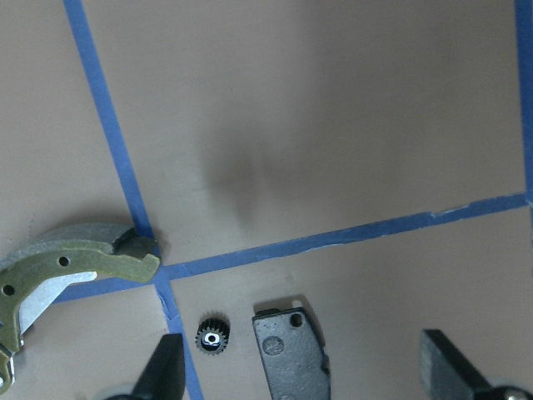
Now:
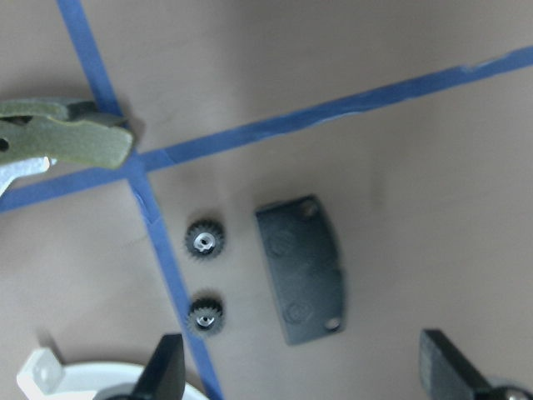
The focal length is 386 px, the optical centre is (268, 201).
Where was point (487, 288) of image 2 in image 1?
out of view
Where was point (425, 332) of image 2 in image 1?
on the gripper
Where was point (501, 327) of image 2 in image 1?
out of view
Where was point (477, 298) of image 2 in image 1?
out of view
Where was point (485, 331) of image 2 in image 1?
out of view
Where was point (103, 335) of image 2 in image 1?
out of view
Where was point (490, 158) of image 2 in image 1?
out of view
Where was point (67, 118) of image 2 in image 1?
moved
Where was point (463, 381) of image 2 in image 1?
on the gripper
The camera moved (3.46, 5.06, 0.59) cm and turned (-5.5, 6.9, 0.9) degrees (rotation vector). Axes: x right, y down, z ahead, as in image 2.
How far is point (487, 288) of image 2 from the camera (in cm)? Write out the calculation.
Match in image 1: out of view, so can't triangulate
Depth by eye ~ 26.7 cm
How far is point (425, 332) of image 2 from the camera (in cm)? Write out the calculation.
Match in image 1: it moves with the camera, so can't triangulate
Depth by eye ~ 14.0 cm
